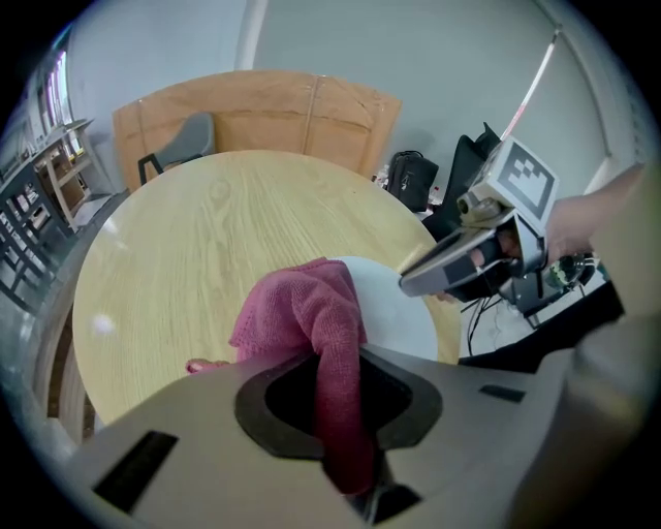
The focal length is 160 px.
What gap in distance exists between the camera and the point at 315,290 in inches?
3.88

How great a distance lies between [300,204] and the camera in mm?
235

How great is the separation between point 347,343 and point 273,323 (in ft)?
0.159

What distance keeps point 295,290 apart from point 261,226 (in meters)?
0.128

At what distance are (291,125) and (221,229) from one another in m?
0.817

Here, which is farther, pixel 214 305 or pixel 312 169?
pixel 312 169

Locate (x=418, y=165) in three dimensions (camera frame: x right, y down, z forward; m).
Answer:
(0.575, -0.660, 0.855)

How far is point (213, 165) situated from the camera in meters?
0.251

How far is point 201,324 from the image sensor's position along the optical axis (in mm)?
103

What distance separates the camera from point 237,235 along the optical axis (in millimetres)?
168

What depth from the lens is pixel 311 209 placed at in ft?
0.769

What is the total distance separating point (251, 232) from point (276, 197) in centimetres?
8.8

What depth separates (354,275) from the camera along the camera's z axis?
0.549 feet

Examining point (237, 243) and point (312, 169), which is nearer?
point (237, 243)

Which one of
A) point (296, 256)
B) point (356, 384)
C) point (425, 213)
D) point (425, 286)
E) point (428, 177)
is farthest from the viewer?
point (425, 213)

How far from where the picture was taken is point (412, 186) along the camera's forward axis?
3.022 ft

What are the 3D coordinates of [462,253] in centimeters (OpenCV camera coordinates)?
(11.5, -1.0, 11.4)

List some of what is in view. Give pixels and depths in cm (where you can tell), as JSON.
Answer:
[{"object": "white plate", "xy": [399, 310]}, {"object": "pink cloth", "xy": [306, 310], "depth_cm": 9.2}]
